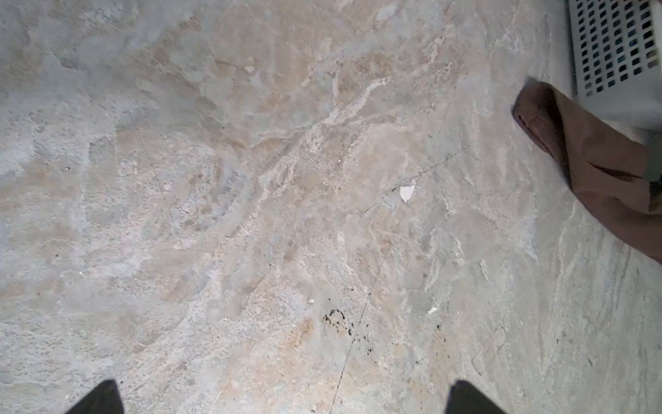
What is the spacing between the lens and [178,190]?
0.257 m

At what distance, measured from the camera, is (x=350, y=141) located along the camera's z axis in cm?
33.6

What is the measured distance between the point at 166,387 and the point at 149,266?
0.277ft

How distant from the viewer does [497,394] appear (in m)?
0.386

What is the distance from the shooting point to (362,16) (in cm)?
35.9

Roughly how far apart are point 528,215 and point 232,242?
354 millimetres

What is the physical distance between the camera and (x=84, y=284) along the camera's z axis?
0.221m

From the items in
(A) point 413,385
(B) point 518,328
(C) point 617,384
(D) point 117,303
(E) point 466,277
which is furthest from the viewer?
(C) point 617,384

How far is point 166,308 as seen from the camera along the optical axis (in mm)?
244

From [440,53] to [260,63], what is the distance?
0.217 m

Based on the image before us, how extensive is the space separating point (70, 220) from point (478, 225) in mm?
389

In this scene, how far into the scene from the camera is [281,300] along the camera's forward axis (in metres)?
0.287

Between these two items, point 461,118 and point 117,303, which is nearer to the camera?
point 117,303

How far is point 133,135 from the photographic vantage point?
9.64 inches

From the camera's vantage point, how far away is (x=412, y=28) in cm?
38.8

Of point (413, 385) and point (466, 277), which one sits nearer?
point (413, 385)

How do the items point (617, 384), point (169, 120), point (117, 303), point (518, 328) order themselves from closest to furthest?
point (117, 303)
point (169, 120)
point (518, 328)
point (617, 384)

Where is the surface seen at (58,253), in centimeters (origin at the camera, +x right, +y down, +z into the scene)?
(-19.2, 3.1, 21.5)

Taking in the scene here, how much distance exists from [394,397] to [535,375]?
0.187m

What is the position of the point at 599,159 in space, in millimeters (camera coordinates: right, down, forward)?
(320, -54, 462)

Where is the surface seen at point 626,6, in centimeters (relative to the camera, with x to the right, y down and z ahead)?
(33.4, -21.5, 43.9)

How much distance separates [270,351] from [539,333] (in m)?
0.319

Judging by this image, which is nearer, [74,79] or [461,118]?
[74,79]
